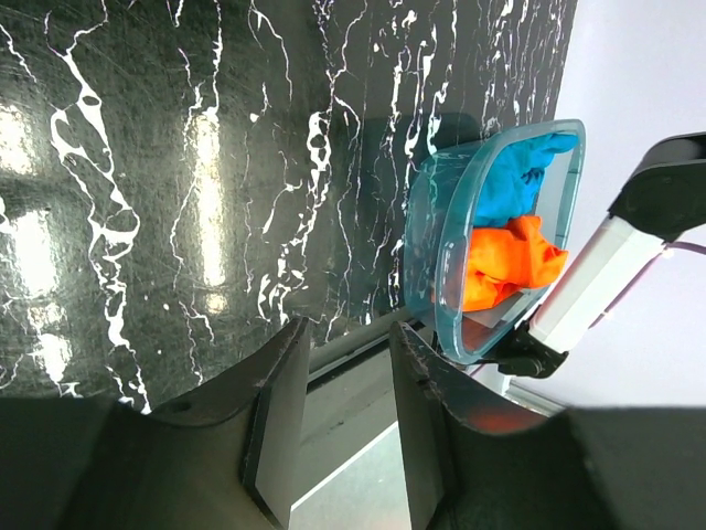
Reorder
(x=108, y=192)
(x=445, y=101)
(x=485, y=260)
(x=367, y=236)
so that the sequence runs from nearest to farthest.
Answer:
(x=108, y=192) → (x=367, y=236) → (x=445, y=101) → (x=485, y=260)

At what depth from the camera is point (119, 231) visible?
233 mm

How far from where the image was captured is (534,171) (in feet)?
1.885

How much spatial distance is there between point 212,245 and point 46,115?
0.371 ft

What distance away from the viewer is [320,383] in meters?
0.416

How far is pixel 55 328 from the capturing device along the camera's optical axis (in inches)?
8.71

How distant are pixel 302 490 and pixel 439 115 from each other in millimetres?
412

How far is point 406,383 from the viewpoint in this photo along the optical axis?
11.4 cm

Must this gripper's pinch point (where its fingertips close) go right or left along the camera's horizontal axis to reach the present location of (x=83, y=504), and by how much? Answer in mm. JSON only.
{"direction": "left", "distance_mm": 20}

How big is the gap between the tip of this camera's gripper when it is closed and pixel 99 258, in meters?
0.159

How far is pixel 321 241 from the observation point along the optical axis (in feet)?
1.189

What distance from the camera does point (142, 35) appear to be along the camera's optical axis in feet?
0.710

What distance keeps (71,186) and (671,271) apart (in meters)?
0.837

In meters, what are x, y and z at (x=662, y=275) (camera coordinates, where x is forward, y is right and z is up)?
(0.721, 0.521, -0.011)

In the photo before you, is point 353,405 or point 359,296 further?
point 353,405

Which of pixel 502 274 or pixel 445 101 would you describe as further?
pixel 502 274

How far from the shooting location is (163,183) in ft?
0.805

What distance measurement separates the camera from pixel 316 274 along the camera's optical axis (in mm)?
367

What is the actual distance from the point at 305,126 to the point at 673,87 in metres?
0.655

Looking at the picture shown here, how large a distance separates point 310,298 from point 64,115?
220 millimetres

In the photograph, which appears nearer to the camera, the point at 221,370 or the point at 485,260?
the point at 221,370

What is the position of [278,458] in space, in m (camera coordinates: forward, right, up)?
(0.100, -0.018, -0.044)

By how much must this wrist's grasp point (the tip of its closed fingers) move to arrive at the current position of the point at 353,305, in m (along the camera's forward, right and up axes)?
(0.274, 0.001, -0.016)

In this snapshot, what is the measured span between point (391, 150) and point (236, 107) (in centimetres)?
17.3

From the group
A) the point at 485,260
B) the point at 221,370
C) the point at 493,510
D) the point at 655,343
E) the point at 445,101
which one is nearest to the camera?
the point at 493,510

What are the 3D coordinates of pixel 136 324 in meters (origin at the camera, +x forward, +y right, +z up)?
(0.255, -0.131, -0.033)

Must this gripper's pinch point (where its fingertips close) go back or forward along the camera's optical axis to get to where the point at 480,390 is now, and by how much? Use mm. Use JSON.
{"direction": "back", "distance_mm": 64}
